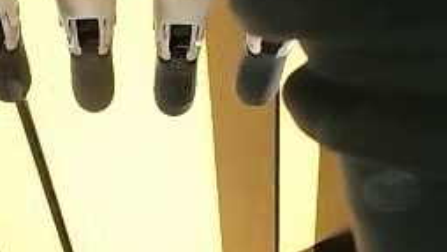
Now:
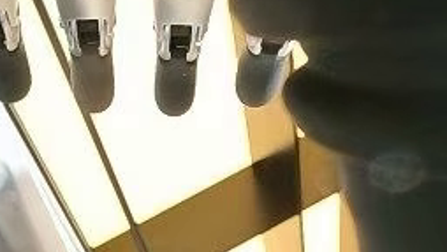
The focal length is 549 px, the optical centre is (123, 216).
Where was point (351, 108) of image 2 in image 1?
on the gripper
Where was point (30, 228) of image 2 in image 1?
out of view
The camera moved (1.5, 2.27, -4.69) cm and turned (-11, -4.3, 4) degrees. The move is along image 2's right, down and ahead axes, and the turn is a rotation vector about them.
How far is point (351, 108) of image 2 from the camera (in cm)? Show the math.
In image 1: it moves with the camera, so can't triangulate
Estimated depth ≈ 6.5 cm
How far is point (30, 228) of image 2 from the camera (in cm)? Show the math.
In image 1: out of view, so can't triangulate
Estimated depth ≈ 38.9 cm
